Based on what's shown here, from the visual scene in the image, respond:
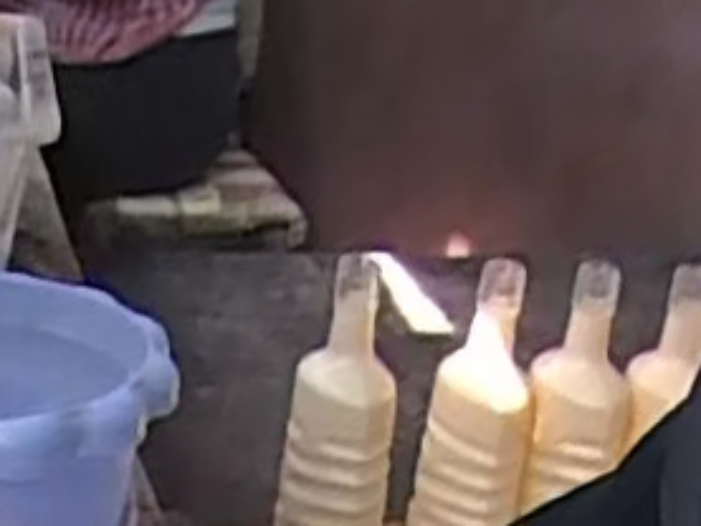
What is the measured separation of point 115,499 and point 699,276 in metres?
0.68

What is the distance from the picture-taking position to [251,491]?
4.735 ft

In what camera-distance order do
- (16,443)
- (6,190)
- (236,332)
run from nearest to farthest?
(16,443), (6,190), (236,332)

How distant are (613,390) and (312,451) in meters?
0.23

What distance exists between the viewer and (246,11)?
8.523ft

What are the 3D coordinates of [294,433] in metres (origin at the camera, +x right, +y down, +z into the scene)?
(-0.040, 0.121, 1.143)

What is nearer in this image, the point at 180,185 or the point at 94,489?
the point at 94,489

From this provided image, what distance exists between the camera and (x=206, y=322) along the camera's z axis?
1736 mm

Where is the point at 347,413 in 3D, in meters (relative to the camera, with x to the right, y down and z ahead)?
(-0.002, 0.105, 1.125)

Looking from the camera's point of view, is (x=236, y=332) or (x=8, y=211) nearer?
(x=8, y=211)

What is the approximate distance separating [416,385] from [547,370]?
388 mm

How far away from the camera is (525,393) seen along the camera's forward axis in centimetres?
119.2

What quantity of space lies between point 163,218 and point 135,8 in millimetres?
321

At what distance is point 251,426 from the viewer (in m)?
1.46

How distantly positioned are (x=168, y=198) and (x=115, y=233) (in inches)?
7.24

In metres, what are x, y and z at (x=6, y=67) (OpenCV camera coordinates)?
(-0.241, -0.137, 1.125)

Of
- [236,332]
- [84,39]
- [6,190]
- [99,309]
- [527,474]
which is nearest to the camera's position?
[99,309]

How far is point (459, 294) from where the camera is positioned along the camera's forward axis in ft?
6.21

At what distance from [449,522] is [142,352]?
593mm

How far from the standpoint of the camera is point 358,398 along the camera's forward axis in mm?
1125

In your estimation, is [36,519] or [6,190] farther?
[6,190]

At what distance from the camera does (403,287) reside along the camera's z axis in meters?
1.84

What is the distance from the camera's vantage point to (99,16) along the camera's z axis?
7.355 feet
